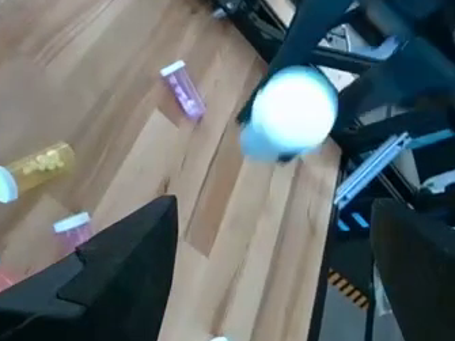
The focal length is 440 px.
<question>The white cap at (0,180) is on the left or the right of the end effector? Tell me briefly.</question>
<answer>Left, that's it.</answer>
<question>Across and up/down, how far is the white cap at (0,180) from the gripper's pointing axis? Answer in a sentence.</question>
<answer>The gripper should go 18.4 cm to the left and 7.6 cm down.</answer>
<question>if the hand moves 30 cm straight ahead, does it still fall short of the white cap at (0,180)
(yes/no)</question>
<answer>no</answer>
